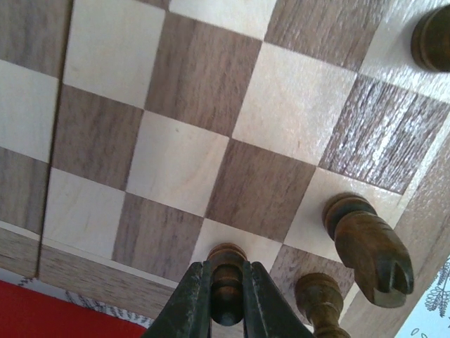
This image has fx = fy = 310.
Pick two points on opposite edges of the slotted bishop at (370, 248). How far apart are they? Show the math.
True span ≈ 1.6 cm
Edge pixels: (345, 265), (394, 233)
Span in the image = √((394 − 345)² + (265 − 233)²) = 59 px
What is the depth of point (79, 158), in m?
0.11
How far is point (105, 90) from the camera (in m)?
0.10
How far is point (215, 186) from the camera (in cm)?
10.5
